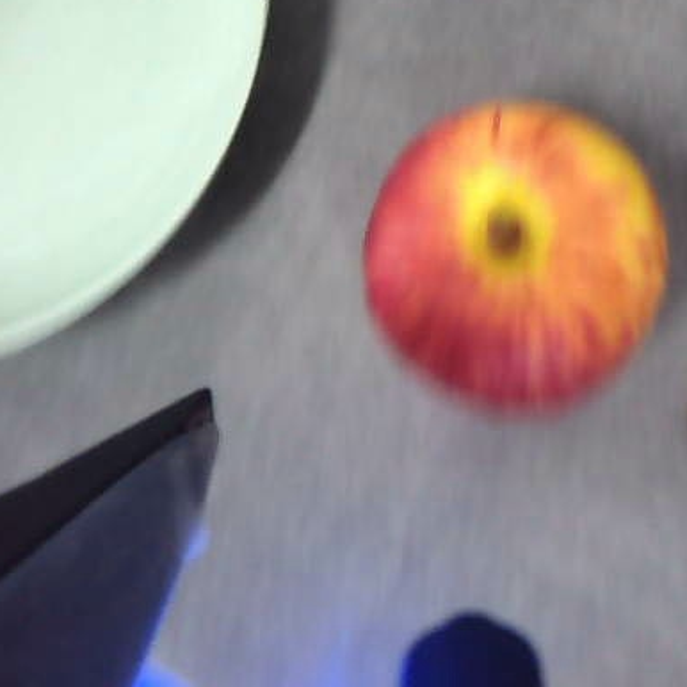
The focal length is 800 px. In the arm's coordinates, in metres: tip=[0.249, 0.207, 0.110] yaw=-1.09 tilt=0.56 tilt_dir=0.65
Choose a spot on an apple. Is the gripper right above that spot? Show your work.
Apple: at (513, 251)
Going straight down, the gripper lands at: (480, 409)
Gap right in the picture ~ 0.007 m
Gap up in the picture ~ 0.036 m
Picture right, in the arm's axes = (cos(yaw), sin(yaw)) = (cos(-1.09), sin(-1.09)) = (0.462, -0.887)
Picture up, in the arm's axes = (-sin(yaw), cos(yaw)) = (0.887, 0.462)
Move = gap right * picture right + gap up * picture up = 0.007 * (0.462, -0.887) + 0.036 * (0.887, 0.462) = (0.035, 0.010) m
New position = tip + move = (0.249, 0.207) + (0.035, 0.010) = (0.284, 0.217) m
Distance to move = sqrt(0.035**2 + 0.010**2) = 0.036 m
Lined up (within 0.02 m)? 0.036 >= 0.02, so no
